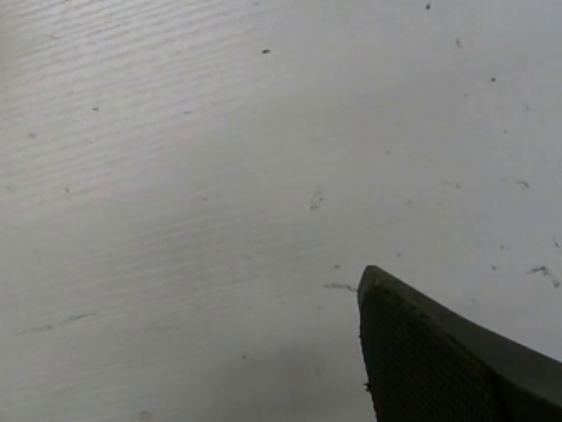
What's the z-distance of the scuffed white counter at [322, 47] from the camera, in centimetres? Just the number.
27.9
If you stretched a string from the scuffed white counter at [322, 47] straight to point [214, 92], how long would it be, in centimetres? Just the number.
4.9
Point [541, 89] is how far from point [10, 226], in centimetres? Just the number.
23.3
Compute the depth of point [32, 264] in camera coordinates. Use centimetres. Just the number.
27.0
Checking: how far is point [79, 359] from my camera right now, in centimetres? Just the number.
27.5
